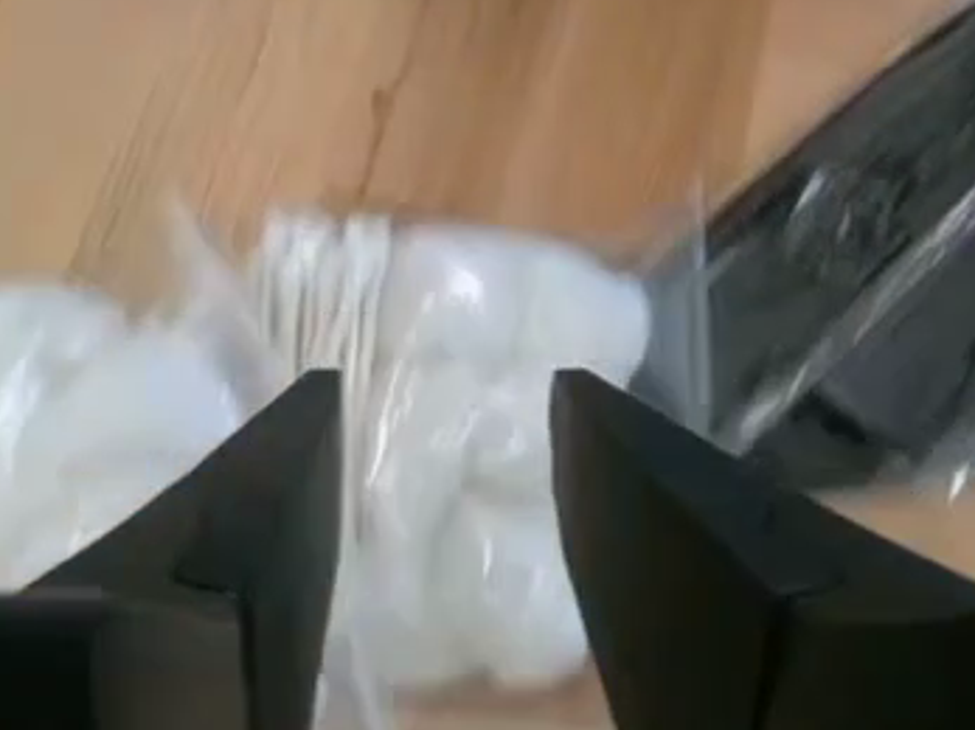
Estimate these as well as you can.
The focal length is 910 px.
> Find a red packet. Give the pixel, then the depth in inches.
red packet not visible
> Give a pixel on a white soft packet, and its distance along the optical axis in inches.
column 434, row 439, 6 inches
